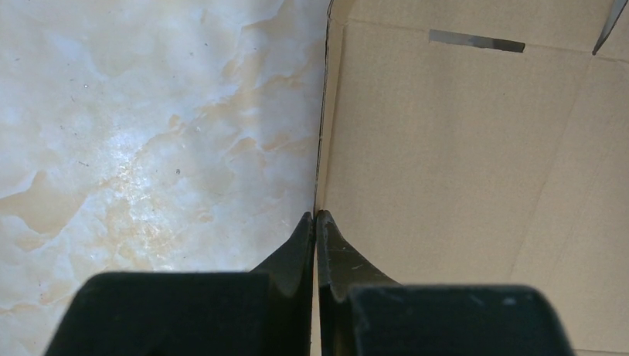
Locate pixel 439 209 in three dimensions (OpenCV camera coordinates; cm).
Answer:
(7.2, 1.8, 19.1)

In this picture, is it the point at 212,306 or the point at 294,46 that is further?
the point at 294,46

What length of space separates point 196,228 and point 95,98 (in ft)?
0.266

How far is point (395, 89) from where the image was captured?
16.8 centimetres

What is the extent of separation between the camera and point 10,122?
6.16 inches

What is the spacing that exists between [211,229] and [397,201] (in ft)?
0.342

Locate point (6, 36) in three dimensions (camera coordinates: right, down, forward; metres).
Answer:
(-0.136, -0.063, 0.147)

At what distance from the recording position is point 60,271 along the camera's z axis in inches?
7.04

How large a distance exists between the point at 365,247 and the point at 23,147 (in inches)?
7.11

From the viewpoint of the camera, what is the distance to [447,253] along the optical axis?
0.200 m

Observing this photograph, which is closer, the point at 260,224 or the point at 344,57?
the point at 344,57

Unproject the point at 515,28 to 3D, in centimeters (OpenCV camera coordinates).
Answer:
(10.1, -7.5, 16.4)

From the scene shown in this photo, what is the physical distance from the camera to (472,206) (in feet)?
0.633

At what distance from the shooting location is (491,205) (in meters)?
0.194

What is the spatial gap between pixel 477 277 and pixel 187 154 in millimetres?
188

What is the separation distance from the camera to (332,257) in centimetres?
9.2

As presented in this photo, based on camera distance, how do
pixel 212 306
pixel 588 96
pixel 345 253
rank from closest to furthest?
pixel 212 306 → pixel 345 253 → pixel 588 96

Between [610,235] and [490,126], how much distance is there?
115mm

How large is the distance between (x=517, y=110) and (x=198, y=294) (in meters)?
0.195

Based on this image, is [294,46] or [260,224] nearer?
[294,46]

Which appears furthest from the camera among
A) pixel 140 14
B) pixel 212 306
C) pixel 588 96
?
pixel 588 96

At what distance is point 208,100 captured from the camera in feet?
0.546

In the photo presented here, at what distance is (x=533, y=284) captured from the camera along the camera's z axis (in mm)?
215
